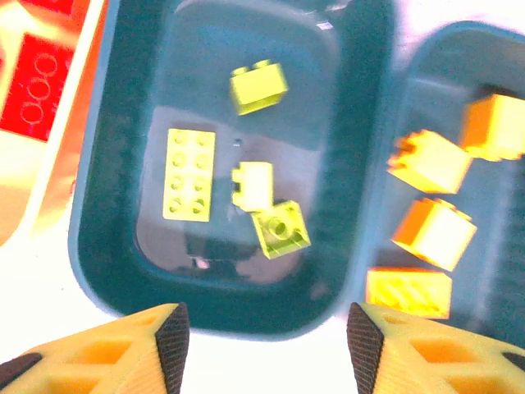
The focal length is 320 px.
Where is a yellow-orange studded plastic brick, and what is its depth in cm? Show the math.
Pixel: (429, 162)
Endpoints: (416, 188), (443, 137)
Apparent span = sqrt((443 - 416)**2 + (188 - 137)**2) = 58 px
True span ~ 4.4 cm
Distance from the camera = focal length * true span / apparent span = 320 * 4.4 / 58 = 24.3 cm
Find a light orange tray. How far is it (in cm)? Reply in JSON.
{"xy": [22, 155], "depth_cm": 21.9}
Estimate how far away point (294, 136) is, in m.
0.25
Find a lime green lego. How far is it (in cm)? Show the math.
Pixel: (189, 180)
Endpoints: (185, 220), (192, 130)
Apparent span = sqrt((192 - 185)**2 + (220 - 130)**2) = 90 px
True span ~ 6.4 cm
Distance from the camera = focal length * true span / apparent span = 320 * 6.4 / 90 = 22.8 cm
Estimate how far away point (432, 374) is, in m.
0.06
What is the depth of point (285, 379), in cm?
25.5
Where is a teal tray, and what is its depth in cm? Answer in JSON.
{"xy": [170, 53], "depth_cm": 23.2}
